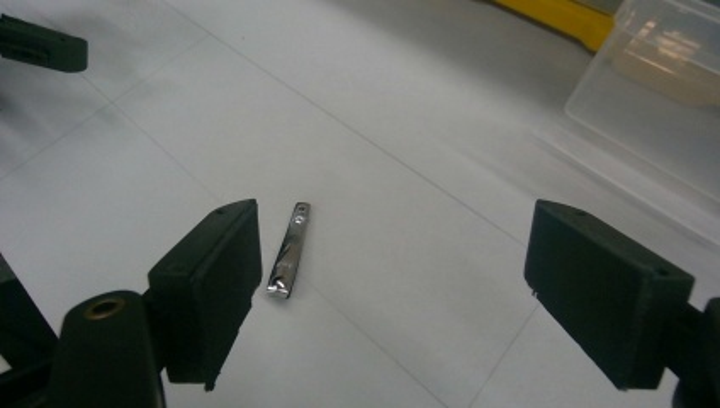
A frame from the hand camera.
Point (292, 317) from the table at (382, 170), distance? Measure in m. 0.10
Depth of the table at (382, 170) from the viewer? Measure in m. 0.23
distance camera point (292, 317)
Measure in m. 0.19
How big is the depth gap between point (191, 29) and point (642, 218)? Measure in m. 0.09
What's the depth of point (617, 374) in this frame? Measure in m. 0.07
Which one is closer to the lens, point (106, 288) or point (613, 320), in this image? point (613, 320)
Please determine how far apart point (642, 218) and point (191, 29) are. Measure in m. 0.35
